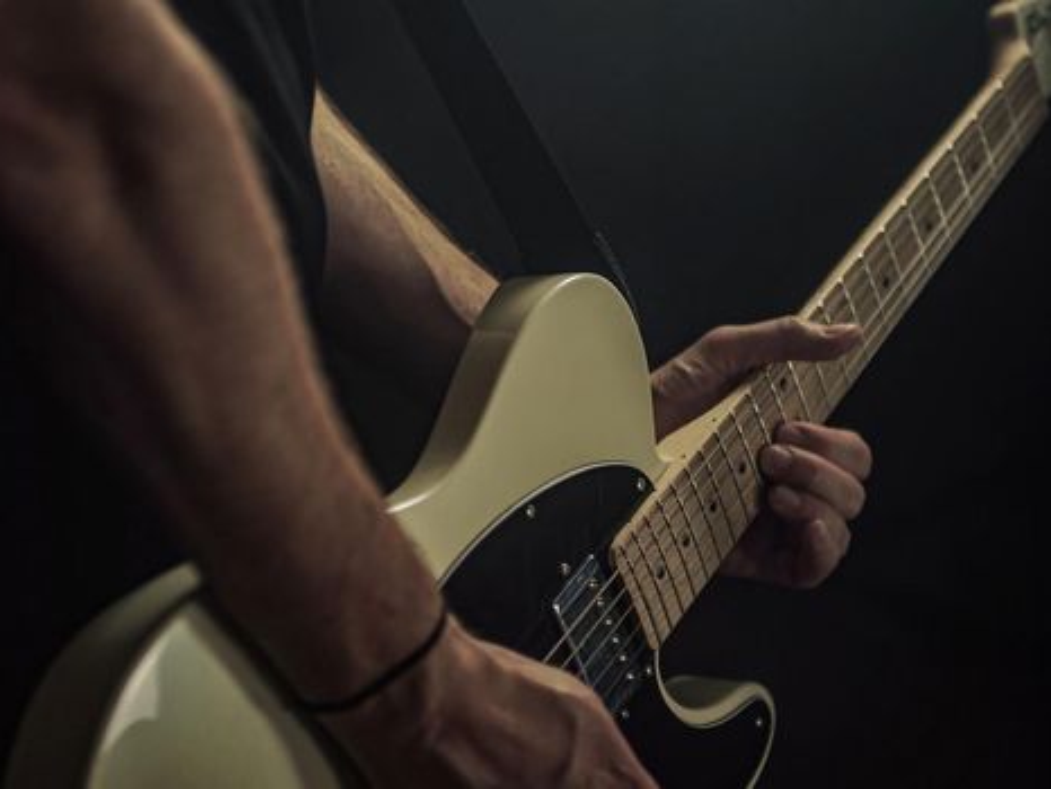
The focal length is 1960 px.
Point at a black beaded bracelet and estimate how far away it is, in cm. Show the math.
Location: (384, 675)
Endpoints: (312, 713), (447, 625)
Apparent size = sqrt((447 - 312)**2 + (713 - 625)**2) = 161 px
Physical size ~ 6.3 cm
Distance from the camera = focal length * physical size / apparent size = 1960 * 6.3 / 161 = 76.7 cm
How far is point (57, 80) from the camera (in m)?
0.684
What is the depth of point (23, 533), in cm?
80.8
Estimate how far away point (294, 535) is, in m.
0.737
